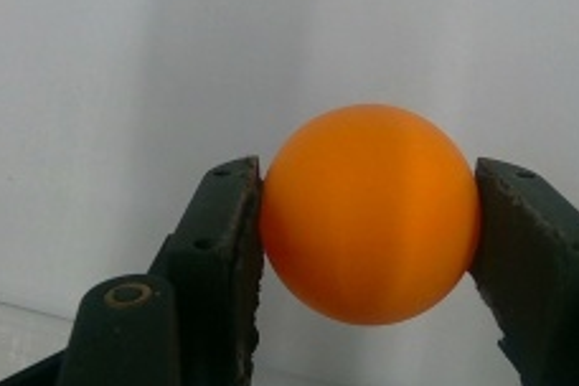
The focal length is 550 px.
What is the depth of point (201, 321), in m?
0.069
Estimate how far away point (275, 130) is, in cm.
20.8
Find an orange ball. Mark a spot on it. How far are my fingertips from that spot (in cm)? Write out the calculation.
Where the fingertips would meet: at (367, 204), depth ~ 11.4 cm
Orange ball: at (369, 212), depth ~ 7.9 cm
Forward = object depth - fingertip depth = 7.9 - 11.4 = -3.5 cm
Right of the fingertips ~ -0.3 cm
Down from the fingertips ~ -0.1 cm
Total distance = sqrt(forward**2 + right**2 + down**2) = sqrt((-3.5)**2 + (-0.3)**2 + (-0.1)**2) = 3.5 cm
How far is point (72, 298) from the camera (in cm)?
22.6
